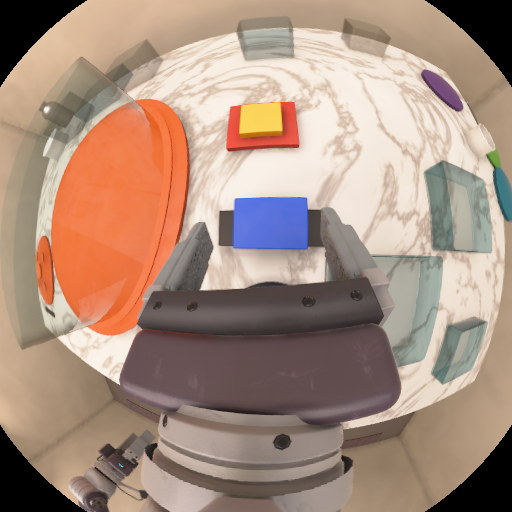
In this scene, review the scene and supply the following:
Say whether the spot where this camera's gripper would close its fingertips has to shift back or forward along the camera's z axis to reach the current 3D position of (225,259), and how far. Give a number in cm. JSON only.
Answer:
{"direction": "forward", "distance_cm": 18.1}

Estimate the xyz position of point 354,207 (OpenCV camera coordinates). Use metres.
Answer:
(0.178, -0.088, 0.293)

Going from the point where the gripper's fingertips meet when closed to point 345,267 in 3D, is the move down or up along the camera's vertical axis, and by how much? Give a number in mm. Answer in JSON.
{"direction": "down", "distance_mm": 29}

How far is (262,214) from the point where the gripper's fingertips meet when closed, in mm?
94

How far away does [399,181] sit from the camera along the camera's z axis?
0.899 feet

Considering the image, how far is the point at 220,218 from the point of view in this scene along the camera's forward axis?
301mm

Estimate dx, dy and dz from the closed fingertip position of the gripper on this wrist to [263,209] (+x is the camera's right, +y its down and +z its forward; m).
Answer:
(0.004, -0.038, 0.088)

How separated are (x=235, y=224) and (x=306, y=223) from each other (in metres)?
0.094

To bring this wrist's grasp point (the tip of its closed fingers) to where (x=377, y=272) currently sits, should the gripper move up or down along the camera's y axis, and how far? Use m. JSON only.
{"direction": "down", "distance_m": 0.031}

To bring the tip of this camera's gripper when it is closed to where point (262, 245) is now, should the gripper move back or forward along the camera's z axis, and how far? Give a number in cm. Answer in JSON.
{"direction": "forward", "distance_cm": 8.9}

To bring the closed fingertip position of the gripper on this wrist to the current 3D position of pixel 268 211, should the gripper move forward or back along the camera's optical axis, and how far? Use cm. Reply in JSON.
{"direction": "forward", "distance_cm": 8.7}

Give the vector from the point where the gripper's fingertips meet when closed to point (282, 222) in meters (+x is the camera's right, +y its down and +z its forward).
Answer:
(0.028, -0.020, 0.084)

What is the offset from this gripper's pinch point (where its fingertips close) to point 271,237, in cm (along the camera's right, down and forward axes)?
(1.4, -0.1, 8.7)

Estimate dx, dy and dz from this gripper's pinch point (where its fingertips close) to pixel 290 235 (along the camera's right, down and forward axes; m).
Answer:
(0.038, -0.003, 0.083)

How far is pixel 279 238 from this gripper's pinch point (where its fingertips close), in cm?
8.9

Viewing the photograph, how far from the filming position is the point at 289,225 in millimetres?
235

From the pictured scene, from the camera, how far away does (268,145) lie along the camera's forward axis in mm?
302

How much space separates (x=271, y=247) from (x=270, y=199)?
6.4 centimetres

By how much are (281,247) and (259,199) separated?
7.1 cm

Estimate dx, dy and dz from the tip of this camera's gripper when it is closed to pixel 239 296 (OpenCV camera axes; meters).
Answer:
(-0.012, 0.038, -0.084)
